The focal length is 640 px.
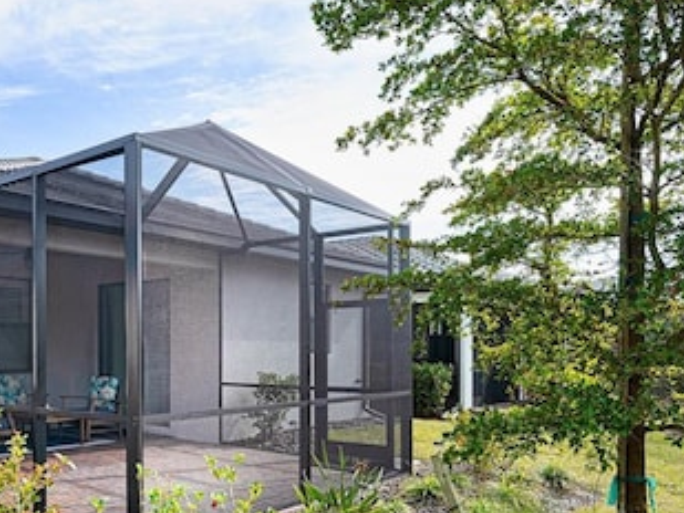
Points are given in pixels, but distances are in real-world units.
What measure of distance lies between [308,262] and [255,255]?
30.2 inches

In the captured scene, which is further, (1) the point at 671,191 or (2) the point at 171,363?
(2) the point at 171,363

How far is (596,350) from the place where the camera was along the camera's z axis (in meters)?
2.73

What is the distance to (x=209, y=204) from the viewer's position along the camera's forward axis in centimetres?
550

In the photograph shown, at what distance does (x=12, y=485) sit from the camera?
12.7 ft

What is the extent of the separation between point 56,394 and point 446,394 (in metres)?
7.53

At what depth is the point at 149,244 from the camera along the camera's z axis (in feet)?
15.2

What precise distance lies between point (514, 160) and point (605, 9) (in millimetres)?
746

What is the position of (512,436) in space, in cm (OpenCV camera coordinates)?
(63, 70, 261)

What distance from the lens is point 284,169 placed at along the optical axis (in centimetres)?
589

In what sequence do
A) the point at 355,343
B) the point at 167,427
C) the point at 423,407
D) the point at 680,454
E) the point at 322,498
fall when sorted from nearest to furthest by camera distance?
the point at 322,498 → the point at 167,427 → the point at 355,343 → the point at 680,454 → the point at 423,407

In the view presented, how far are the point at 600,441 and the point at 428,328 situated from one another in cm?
78

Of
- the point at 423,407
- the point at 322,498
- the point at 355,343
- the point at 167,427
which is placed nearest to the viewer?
the point at 322,498

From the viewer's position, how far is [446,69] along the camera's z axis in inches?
113

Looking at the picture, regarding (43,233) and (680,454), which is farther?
(680,454)

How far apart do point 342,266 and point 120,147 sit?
11.2 feet

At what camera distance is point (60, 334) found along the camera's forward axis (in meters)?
7.97

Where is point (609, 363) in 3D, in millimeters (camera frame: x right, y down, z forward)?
(947, 405, 2588)

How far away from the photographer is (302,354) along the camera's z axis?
571 cm

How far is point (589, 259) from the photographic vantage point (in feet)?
9.76

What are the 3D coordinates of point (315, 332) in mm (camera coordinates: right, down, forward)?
(-281, 730, 6100)

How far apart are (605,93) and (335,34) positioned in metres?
1.13
